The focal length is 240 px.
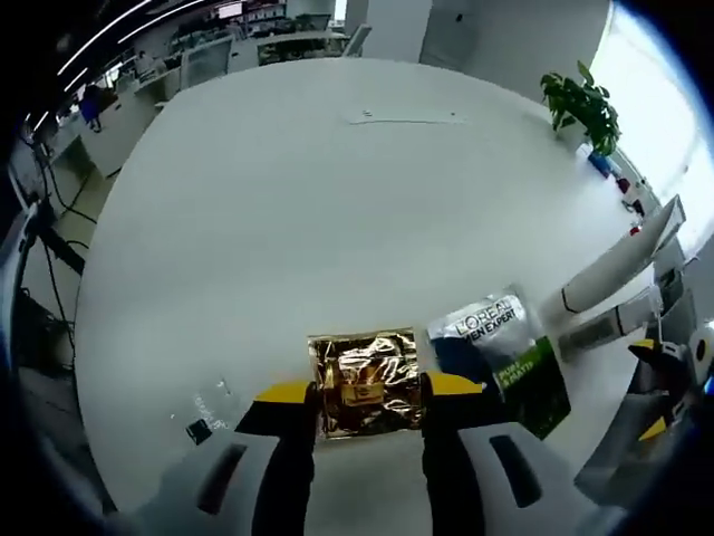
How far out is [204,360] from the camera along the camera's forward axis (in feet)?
0.469

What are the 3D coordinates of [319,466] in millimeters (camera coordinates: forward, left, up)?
(118, 29, -136)

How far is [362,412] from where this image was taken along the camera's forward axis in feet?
0.346

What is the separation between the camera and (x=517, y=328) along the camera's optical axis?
0.179 m

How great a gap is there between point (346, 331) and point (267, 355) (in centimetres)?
6.2

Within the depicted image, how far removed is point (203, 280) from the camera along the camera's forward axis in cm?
17.3

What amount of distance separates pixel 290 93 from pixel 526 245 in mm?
505

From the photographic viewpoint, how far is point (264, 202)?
0.723 feet

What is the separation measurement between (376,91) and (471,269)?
0.447 metres

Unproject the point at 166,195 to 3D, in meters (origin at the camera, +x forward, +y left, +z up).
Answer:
(0.218, 0.252, 0.093)

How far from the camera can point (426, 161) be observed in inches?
11.12

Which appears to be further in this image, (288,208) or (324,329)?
(288,208)

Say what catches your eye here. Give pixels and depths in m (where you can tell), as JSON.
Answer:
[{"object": "potted plant", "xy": [582, 103]}, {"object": "round white table", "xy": [312, 223], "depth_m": 0.212}, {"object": "gold foil sachet", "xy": [365, 383], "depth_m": 0.112}, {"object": "small clear wrapper", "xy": [206, 415]}]

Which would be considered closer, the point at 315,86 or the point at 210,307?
the point at 210,307

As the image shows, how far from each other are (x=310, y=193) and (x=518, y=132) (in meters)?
0.571

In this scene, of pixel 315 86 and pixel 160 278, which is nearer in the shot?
pixel 160 278

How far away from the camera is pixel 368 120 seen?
325 millimetres

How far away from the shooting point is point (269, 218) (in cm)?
21.1
